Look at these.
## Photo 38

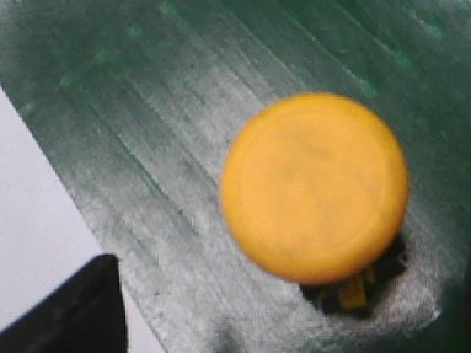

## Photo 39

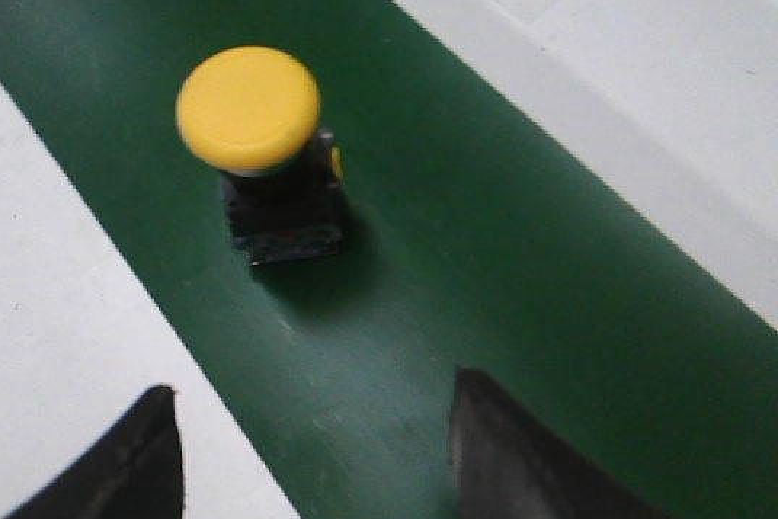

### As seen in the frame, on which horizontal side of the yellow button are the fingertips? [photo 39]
right

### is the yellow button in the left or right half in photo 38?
right

